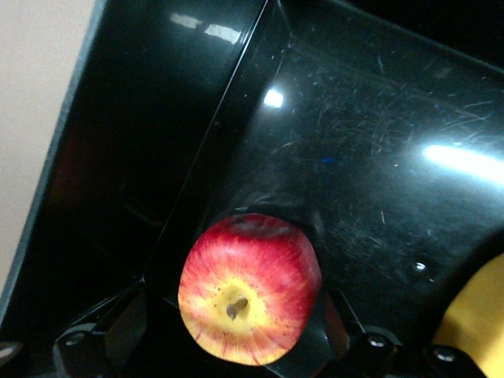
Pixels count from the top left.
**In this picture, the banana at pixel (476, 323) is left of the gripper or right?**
right

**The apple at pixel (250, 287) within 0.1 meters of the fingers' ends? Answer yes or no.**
yes

